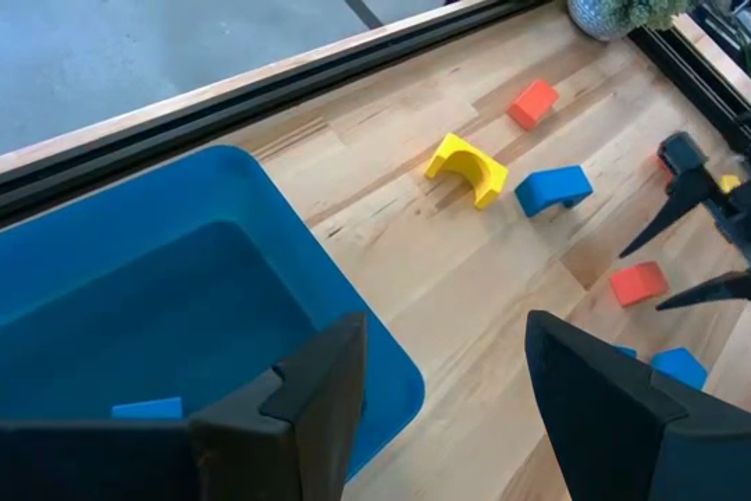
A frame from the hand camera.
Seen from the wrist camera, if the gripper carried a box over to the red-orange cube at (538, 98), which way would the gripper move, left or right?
right

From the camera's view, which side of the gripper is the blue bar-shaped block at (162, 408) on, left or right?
left

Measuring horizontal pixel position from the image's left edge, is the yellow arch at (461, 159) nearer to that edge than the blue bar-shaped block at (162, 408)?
no

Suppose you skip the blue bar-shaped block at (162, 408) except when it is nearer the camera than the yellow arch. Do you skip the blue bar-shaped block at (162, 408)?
no

